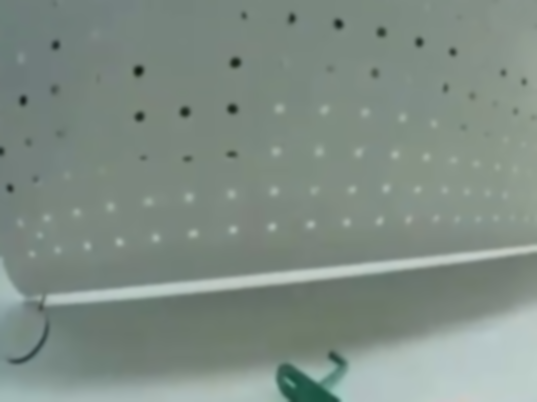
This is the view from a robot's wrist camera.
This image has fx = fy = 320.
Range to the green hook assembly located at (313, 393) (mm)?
132mm
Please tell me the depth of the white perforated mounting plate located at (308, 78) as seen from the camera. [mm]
166mm
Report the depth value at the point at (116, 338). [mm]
182mm
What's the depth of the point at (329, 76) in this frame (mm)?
166mm
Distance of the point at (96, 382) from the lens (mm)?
150mm
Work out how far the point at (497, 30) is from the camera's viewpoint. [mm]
154mm
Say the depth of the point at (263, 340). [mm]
184mm
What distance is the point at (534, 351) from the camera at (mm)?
152mm
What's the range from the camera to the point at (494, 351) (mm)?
160mm
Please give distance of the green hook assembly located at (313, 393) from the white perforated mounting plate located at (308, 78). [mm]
165mm
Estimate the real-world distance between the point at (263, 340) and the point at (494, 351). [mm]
163mm
